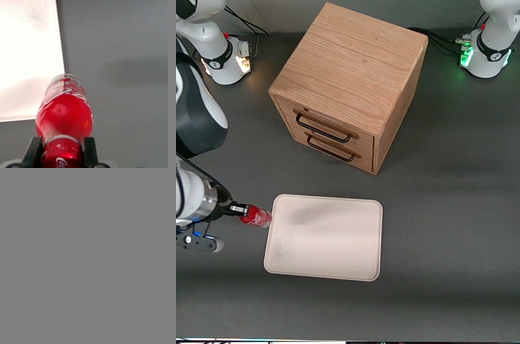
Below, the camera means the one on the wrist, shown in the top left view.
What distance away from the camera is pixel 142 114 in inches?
19.42

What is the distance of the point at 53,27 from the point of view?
42.9 centimetres

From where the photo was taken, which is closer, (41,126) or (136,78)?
(41,126)

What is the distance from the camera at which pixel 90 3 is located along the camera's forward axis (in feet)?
1.374

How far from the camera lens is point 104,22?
16.96 inches

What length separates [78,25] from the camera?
1.414ft

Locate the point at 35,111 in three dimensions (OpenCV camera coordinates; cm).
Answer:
(-10.2, 5.7, 48.2)

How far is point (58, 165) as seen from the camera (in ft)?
0.419

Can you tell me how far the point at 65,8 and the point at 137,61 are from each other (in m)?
0.173

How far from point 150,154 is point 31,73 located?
1.037 ft

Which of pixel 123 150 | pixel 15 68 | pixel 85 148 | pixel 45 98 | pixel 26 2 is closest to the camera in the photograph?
pixel 85 148

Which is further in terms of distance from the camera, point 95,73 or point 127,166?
point 127,166

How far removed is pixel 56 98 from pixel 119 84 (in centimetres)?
30.4

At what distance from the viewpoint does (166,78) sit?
47.0cm

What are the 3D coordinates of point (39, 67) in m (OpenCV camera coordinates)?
(-0.089, -0.032, 0.453)

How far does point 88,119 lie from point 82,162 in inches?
1.95

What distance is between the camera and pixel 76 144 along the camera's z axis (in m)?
0.138

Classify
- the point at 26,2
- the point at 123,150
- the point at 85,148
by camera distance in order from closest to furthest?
the point at 85,148
the point at 26,2
the point at 123,150

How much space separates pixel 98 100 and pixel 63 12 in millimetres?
190

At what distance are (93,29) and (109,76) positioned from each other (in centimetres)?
10.1

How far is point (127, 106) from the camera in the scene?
0.487 meters

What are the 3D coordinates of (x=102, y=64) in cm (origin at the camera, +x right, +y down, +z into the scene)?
(3.5, -3.9, 45.6)

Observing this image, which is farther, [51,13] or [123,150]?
[123,150]
